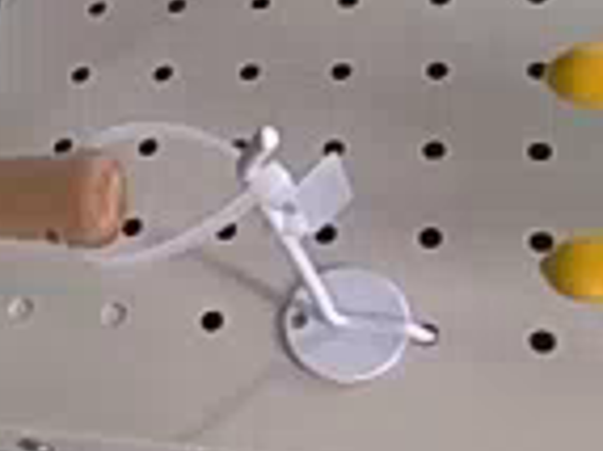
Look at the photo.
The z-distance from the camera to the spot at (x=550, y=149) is 27 cm.
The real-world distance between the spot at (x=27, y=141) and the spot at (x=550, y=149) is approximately 16 cm.
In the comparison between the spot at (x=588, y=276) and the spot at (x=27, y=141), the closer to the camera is the spot at (x=588, y=276).
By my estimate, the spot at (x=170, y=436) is 24 cm from the camera.
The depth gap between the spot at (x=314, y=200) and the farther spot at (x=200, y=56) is 11 cm.
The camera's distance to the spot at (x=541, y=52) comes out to 29 cm.
